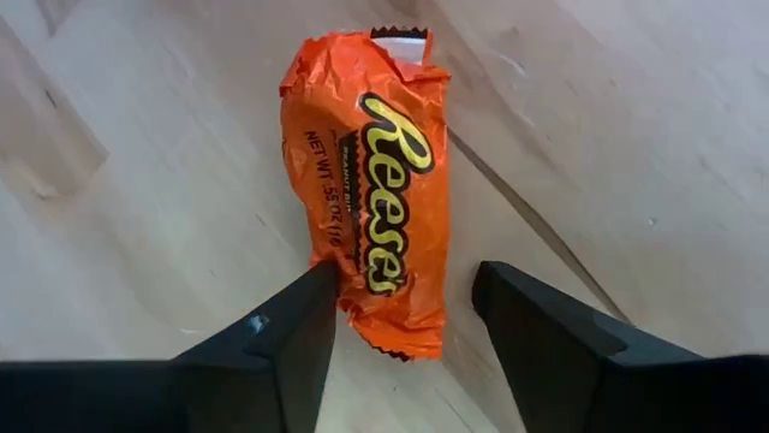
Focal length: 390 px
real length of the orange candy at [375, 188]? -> approximately 0.073m
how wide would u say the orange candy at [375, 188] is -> approximately 0.037m
